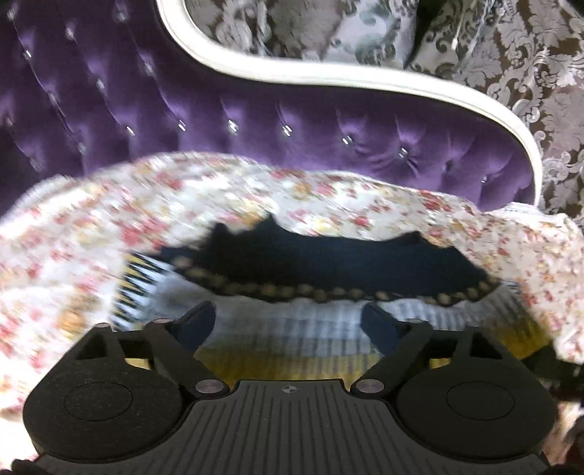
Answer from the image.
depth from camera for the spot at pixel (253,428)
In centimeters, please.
4.7
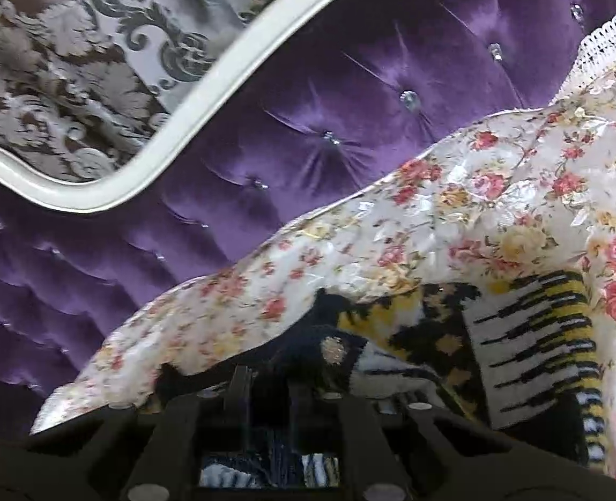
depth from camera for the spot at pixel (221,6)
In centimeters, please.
33.6
